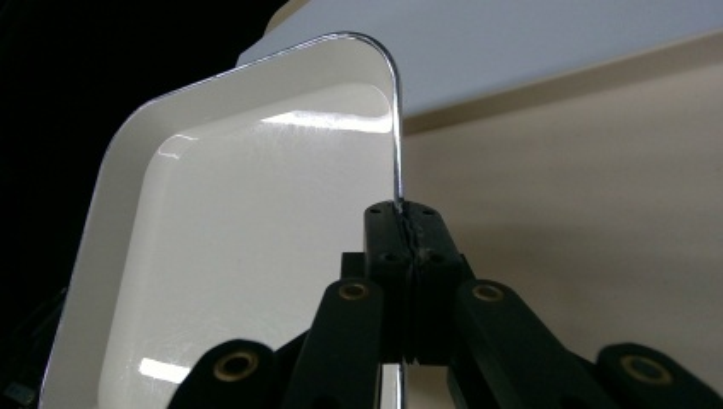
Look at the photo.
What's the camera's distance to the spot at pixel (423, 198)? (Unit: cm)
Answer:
around 20.7 centimeters
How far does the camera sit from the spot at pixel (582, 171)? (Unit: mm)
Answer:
around 150 millimeters
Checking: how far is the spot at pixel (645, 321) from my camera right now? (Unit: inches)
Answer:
around 4.7 inches
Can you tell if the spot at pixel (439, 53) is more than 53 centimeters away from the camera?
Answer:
no
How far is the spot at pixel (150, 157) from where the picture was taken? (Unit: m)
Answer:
around 0.255 meters
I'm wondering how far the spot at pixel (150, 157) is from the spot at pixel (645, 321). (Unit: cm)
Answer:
around 28.2 centimeters
